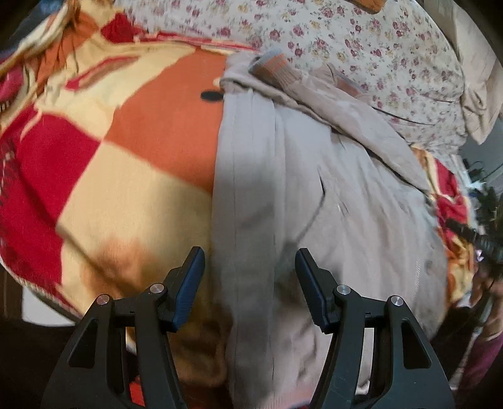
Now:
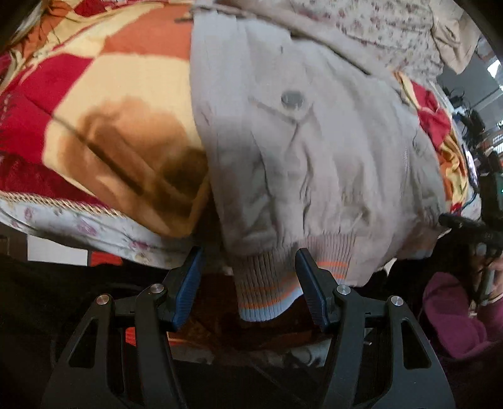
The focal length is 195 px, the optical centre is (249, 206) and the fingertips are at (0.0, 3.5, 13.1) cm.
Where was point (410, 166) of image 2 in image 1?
[418, 289]
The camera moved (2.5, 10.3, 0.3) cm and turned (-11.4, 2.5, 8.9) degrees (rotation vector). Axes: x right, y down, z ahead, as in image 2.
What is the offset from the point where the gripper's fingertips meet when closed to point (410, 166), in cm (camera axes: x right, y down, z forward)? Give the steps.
Match in image 1: (418, 289)
Lens distortion: too large to triangulate
Depth by eye ≈ 16.4 cm
Right of the camera ≈ 18.7 cm
Down from the camera ≈ -4.6 cm
From the fingertips = (right, down, depth) − fingertips = (18.7, -4.6, 16.4) − (0.0, 3.5, 13.1) = (18.7, -8.1, 3.3) cm
Between the fingers? no
